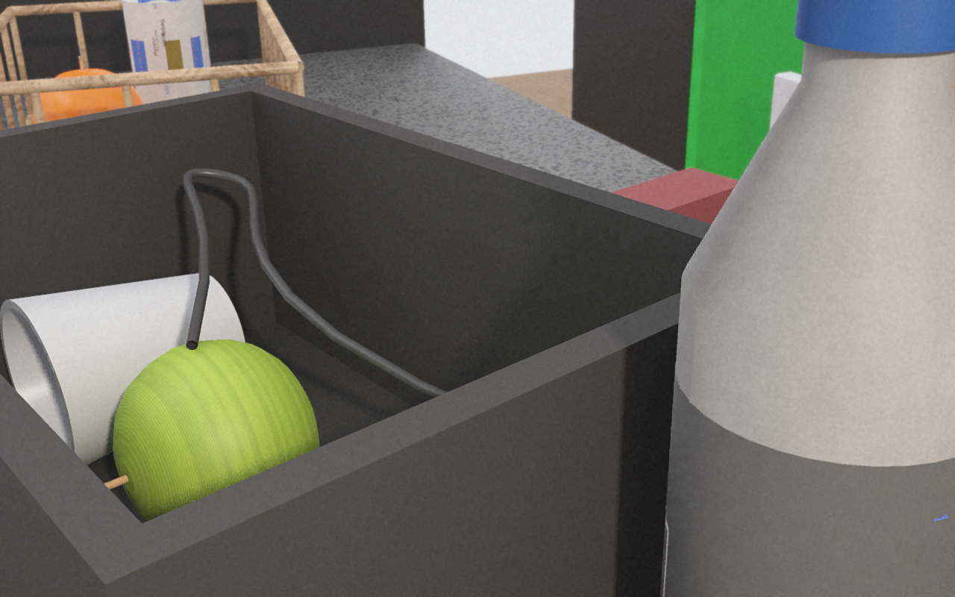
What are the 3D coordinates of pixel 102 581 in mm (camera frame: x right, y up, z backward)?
(-60, -45, -167)

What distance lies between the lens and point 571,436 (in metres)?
0.234

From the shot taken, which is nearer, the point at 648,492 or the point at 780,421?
the point at 780,421

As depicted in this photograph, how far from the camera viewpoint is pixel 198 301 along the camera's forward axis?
1.186 ft

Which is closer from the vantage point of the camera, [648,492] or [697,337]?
[697,337]

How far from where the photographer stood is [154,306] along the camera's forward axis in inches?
15.80

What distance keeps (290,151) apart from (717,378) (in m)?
0.307

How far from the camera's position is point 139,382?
1.114 feet

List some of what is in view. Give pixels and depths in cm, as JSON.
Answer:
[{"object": "cup", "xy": [101, 348], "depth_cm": 38.0}]

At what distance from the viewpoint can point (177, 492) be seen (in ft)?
1.067

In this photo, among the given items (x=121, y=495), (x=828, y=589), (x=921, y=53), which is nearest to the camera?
(x=921, y=53)

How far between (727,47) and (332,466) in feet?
7.900

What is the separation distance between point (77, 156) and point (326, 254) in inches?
4.37

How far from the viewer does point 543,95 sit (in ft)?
15.709

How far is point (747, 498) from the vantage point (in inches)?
7.89

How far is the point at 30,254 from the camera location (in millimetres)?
435

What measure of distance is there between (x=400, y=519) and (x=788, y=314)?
84 mm

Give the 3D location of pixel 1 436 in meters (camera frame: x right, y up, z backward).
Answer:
(-0.094, -0.027, -0.207)
